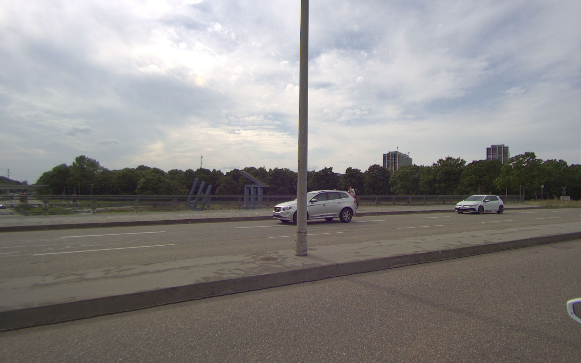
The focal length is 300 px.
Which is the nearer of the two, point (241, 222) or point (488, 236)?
point (488, 236)

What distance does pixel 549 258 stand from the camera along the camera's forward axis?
615 centimetres

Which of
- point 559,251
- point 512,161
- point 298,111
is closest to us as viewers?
point 298,111

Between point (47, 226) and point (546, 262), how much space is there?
15.8 meters

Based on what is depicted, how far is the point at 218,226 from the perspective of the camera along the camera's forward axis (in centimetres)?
1189

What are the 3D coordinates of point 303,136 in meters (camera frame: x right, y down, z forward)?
(0.20, -0.84, 5.46)

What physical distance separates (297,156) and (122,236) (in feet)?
21.4

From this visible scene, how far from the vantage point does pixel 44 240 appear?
816 centimetres

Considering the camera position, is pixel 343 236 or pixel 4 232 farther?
pixel 4 232

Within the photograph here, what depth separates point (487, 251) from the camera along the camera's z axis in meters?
6.56

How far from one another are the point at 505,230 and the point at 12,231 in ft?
52.3

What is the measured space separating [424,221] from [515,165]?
63979mm

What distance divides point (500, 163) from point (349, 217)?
6414 centimetres

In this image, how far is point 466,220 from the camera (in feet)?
48.5

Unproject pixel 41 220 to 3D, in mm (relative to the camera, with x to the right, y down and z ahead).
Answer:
(-10626, 1480, 12575)

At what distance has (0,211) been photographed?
1527 centimetres

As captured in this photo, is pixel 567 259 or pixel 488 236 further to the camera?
pixel 488 236

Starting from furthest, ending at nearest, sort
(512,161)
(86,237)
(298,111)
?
(512,161), (86,237), (298,111)

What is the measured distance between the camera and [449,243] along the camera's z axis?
645cm

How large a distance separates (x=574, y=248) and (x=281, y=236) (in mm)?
7325

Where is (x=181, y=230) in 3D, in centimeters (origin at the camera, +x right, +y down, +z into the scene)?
(-389, 158, 1039)

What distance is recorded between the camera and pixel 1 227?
11468 mm

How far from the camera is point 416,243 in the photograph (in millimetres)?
6280
